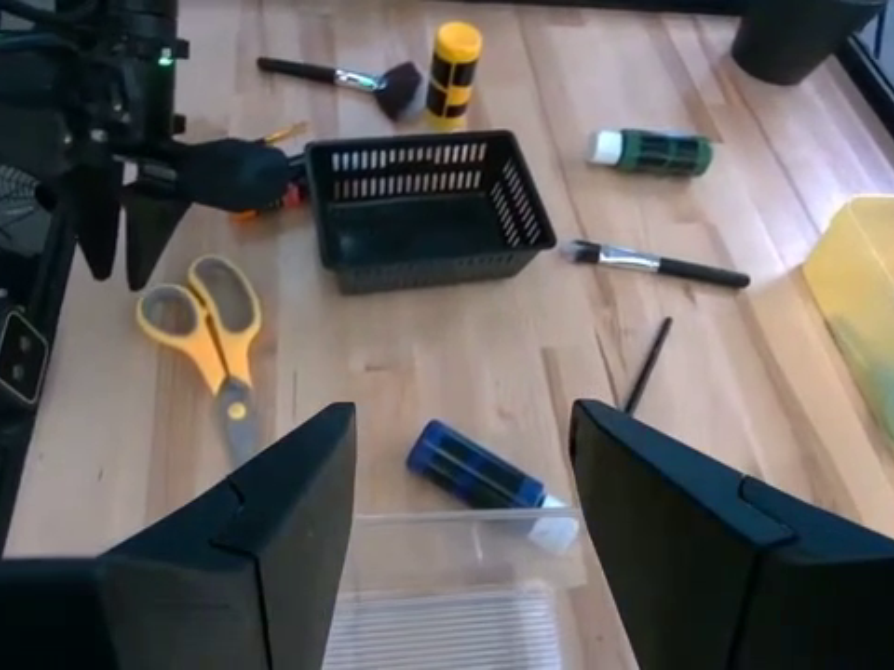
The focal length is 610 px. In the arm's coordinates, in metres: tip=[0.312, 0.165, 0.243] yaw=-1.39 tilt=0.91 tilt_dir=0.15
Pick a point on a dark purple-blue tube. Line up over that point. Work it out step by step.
Dark purple-blue tube: at (475, 464)
Spot straight below the gripper: (421, 616)
Offset right in the image ~ 0.030 m
Offset up in the image ~ 0.075 m
Image right, in the arm's axes = (cos(yaw), sin(yaw)) = (cos(-1.39), sin(-1.39)) = (0.180, -0.984)
Image up, in the arm's axes = (-sin(yaw), cos(yaw)) = (0.984, 0.180)
Move = offset right * image right + offset up * image up = 0.030 * (0.180, -0.984) + 0.075 * (0.984, 0.180) = (0.079, -0.016) m
Goal = tip + move = (0.312, 0.165) + (0.079, -0.016) = (0.391, 0.149) m
Distance to move = sqrt(0.079**2 + (-0.016)**2) = 0.081 m
Lined up before moving (within 0.02 m)? 0.081 >= 0.02, so no
